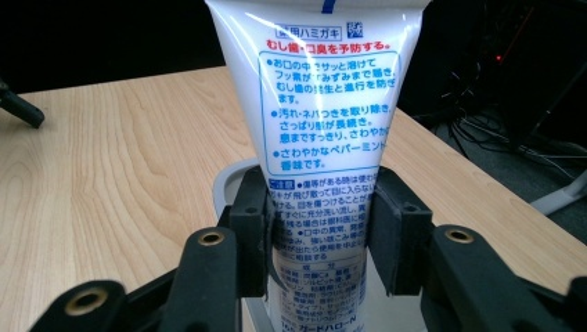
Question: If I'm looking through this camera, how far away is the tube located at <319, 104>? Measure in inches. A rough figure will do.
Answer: 3 in.

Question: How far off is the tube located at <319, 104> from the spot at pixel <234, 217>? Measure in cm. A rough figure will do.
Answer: 4 cm.

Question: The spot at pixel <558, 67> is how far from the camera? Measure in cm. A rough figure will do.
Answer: 124 cm.

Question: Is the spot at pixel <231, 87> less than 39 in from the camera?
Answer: Yes.

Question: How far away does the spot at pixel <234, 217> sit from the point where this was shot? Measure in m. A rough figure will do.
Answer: 0.07 m.

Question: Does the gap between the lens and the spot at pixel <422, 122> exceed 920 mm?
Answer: Yes.

